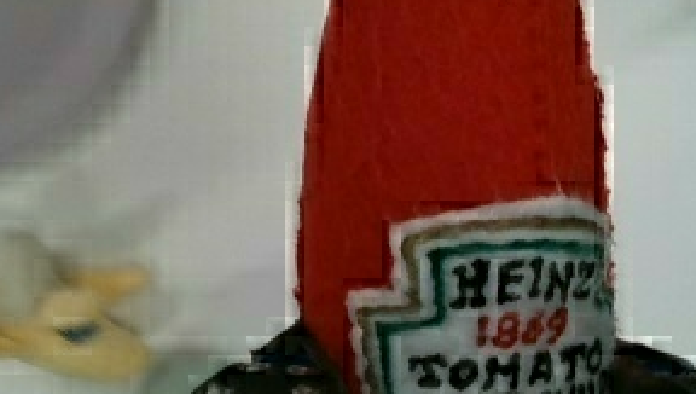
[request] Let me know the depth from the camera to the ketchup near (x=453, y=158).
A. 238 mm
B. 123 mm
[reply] B.
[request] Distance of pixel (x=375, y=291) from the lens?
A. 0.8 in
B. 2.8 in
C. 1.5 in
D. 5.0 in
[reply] D.
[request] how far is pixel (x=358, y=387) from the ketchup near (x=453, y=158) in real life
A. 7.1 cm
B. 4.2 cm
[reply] B.
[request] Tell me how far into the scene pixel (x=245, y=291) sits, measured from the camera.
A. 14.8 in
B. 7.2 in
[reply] A.
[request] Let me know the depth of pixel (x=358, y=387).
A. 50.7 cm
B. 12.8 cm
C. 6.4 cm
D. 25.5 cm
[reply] B.
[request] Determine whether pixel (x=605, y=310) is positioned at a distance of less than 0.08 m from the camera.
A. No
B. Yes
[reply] A.
